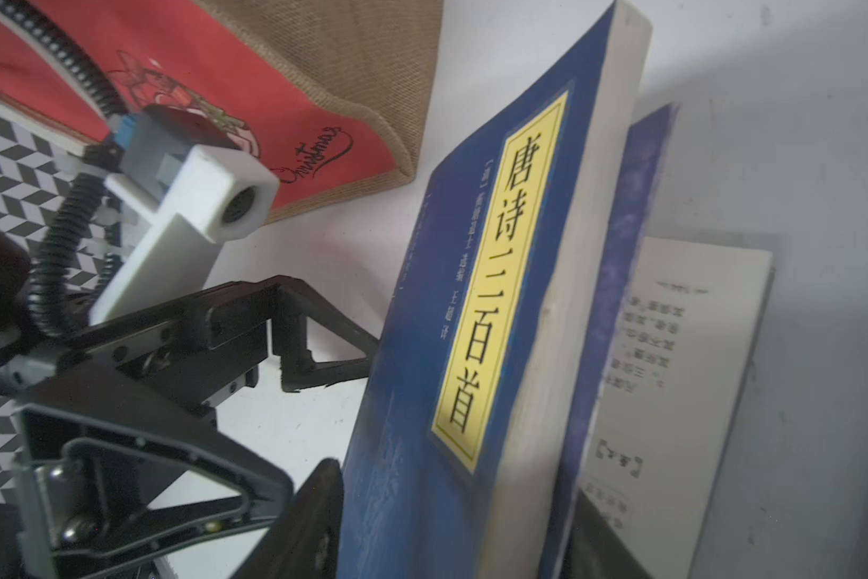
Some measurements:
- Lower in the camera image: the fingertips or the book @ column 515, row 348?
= the fingertips
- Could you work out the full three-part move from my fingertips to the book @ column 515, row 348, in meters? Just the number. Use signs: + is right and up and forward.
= 0.021, 0.043, -0.004
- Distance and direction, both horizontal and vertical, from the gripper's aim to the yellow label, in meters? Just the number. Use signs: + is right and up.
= 0.020, 0.042
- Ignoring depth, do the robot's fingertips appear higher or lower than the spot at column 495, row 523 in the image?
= higher
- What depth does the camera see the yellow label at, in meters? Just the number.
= 0.089
